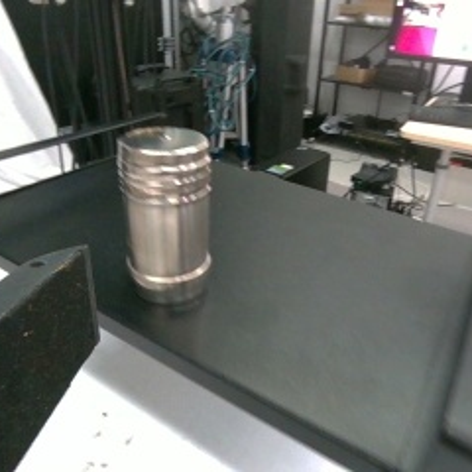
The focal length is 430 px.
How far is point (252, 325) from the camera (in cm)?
20.7
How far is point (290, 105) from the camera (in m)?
2.438
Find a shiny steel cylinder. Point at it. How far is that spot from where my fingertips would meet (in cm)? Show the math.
Where the fingertips would meet: at (295, 259), depth ≈ 11.2 cm
Shiny steel cylinder: at (162, 152), depth ≈ 17.9 cm
Forward = object depth − fingertip depth = 17.9 − 11.2 = 6.7 cm
Right of the fingertips ≈ -5.0 cm
Down from the fingertips ≈ -4.1 cm
Distance = √(forward² + right² + down²) = √(6.7² + (-5.0)² + (-4.1)²) = 9.3 cm
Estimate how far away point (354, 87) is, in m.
3.152
